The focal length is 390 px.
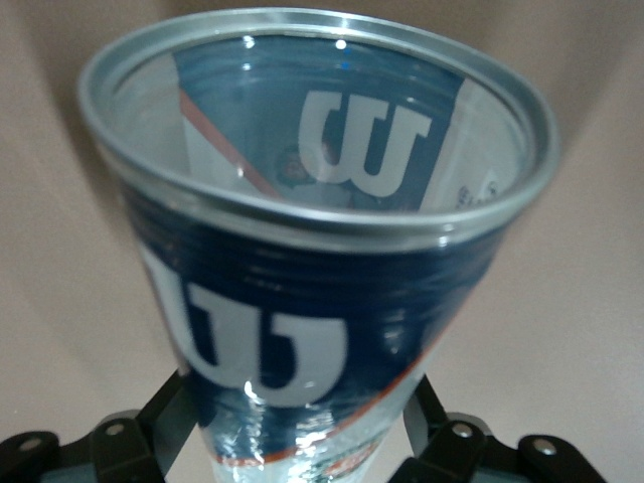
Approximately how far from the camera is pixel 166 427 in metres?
0.123

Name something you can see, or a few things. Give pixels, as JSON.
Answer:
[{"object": "clear ball can", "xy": [302, 302]}]

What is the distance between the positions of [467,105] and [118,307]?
0.159m

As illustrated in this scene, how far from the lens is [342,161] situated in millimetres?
120

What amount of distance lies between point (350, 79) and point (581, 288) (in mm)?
139

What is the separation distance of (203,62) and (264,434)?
0.342 ft

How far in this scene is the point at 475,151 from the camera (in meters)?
0.112

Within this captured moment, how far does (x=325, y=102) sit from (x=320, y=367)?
74 mm

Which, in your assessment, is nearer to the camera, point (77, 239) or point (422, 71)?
point (422, 71)

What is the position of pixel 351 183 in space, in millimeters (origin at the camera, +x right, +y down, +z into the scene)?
(8, -20, 124)

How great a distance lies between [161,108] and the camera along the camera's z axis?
0.323 ft

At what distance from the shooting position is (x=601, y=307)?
18.1 centimetres

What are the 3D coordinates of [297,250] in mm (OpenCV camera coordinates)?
(-7, 1, 93)

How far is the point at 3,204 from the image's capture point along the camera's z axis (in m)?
0.130

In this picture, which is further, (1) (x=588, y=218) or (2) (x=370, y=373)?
(1) (x=588, y=218)

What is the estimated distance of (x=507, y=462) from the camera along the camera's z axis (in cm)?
10.2

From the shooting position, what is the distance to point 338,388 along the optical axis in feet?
0.367

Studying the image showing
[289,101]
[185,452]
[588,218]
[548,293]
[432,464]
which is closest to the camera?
[432,464]
